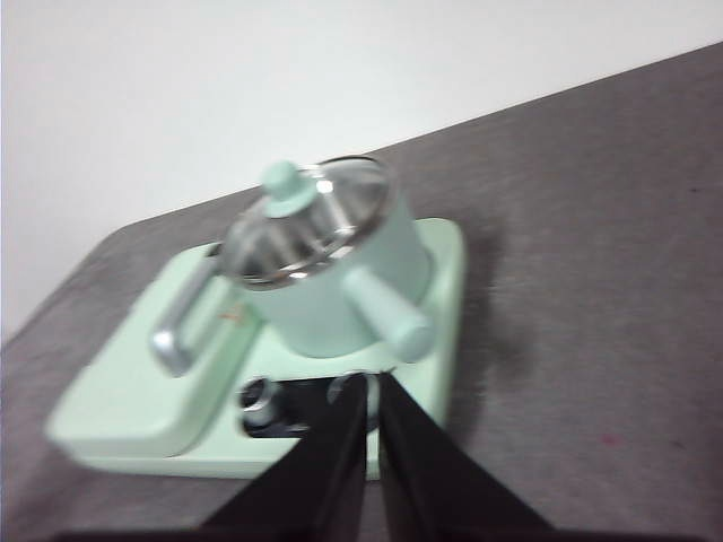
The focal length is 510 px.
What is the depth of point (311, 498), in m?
0.07
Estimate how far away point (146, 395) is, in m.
0.41
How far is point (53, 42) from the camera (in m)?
0.82
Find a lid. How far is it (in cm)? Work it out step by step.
Position in the image: (318, 209)
Opposite edges: (222, 263), (381, 165)
Span in pixels = sqrt((381 - 222)**2 + (263 - 165)**2) = 187 px
Physical span ~ 14.9 cm
Distance from the camera = focal length * physical span / span in pixels = 510 * 14.9 / 187 = 40.6 cm
